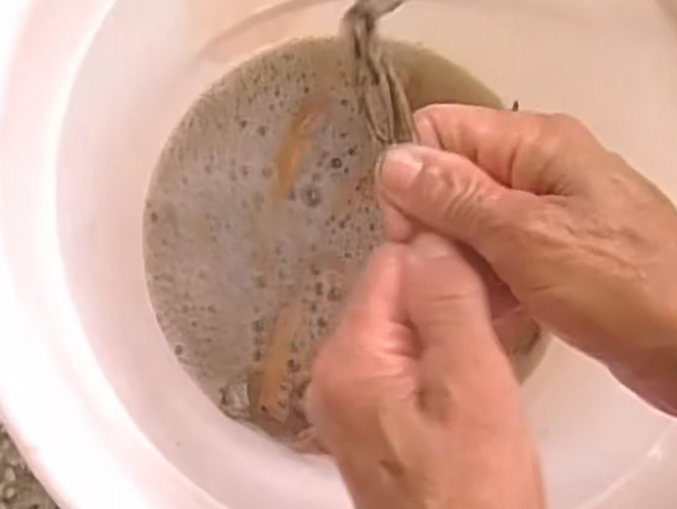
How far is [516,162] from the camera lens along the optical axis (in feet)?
0.80

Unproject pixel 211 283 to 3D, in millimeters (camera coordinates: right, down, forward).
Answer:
(-79, 18, 491)

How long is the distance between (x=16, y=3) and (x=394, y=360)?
0.592 ft

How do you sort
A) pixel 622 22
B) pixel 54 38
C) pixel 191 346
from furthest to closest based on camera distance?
pixel 191 346
pixel 622 22
pixel 54 38

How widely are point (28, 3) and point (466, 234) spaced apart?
17.4 centimetres

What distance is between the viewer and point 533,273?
0.737 feet

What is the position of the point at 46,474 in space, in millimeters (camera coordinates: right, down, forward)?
(-98, 74, 262)

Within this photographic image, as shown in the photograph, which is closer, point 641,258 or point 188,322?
point 641,258

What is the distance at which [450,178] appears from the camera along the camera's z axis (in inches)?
9.59

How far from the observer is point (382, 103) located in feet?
0.86

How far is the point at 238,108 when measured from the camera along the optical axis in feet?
1.64

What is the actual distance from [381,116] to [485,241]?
57mm

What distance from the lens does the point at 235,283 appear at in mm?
491

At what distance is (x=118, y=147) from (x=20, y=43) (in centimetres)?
11.7

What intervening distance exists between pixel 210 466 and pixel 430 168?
184 mm

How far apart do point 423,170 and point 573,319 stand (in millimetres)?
65

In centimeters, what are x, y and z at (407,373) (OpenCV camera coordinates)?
(2.1, 3.5, 23.5)

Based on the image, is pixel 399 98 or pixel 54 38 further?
pixel 54 38

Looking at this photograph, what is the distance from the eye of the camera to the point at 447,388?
0.22 meters

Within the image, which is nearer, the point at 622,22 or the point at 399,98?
the point at 399,98

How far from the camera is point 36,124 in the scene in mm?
305

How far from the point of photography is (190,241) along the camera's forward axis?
0.49 meters

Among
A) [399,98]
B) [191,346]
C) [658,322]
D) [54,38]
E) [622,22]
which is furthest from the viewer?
[191,346]
